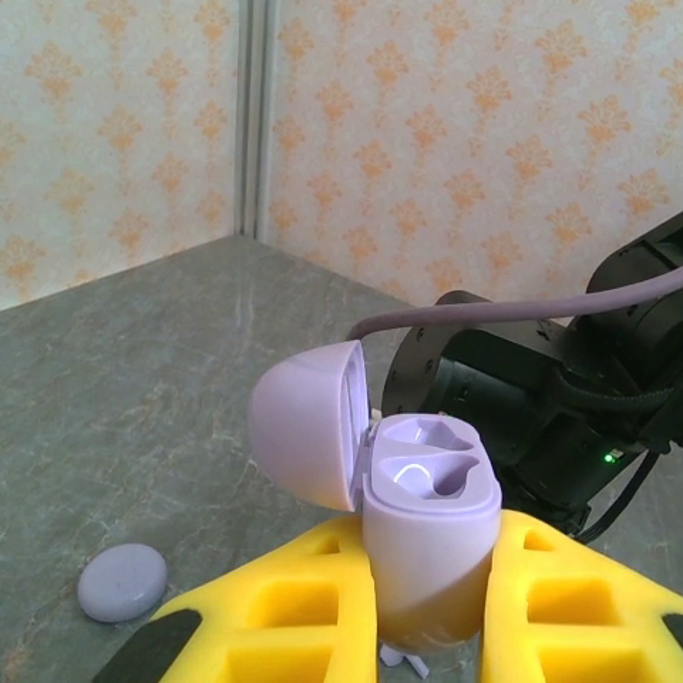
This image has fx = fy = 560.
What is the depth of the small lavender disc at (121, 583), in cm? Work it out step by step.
Physical size ≈ 4.5 cm
Endpoints: (113, 548), (130, 617)
Size in the image = sqrt((130 - 113)^2 + (617 - 548)^2) = 71 px
Distance = focal length * physical size / size in the image = 560 * 4.5 / 71 = 35.5 cm
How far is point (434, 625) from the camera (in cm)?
7.7
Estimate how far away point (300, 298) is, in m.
0.72
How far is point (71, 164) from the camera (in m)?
0.62
